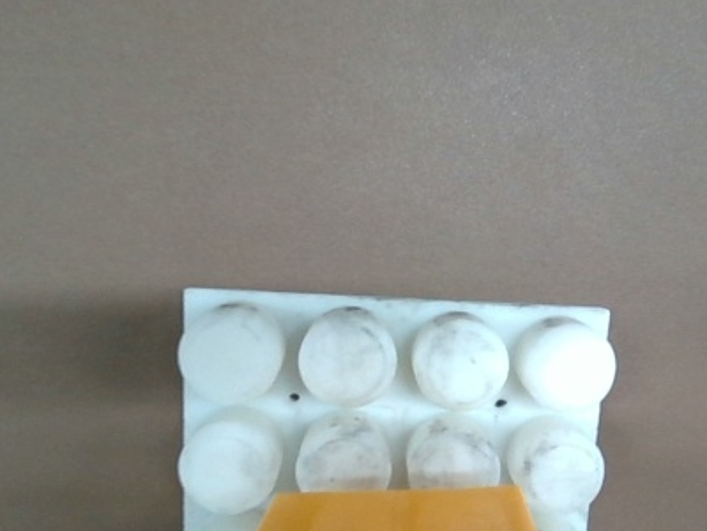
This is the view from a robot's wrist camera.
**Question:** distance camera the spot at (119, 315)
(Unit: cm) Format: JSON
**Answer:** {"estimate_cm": 20.8}

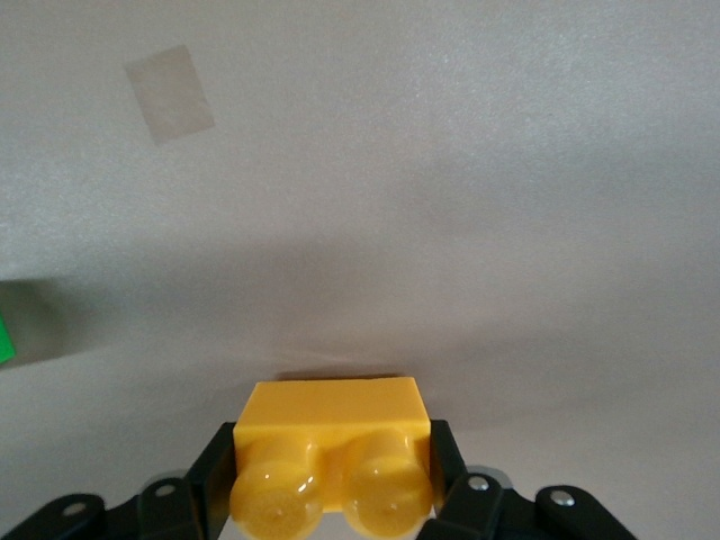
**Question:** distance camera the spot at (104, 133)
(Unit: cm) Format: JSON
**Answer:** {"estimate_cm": 15.8}

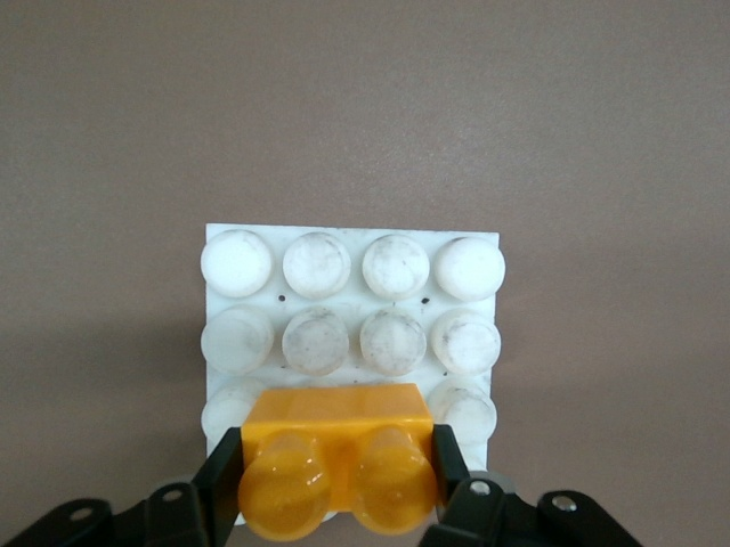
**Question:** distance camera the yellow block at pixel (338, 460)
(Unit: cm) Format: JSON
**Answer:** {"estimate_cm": 14.6}

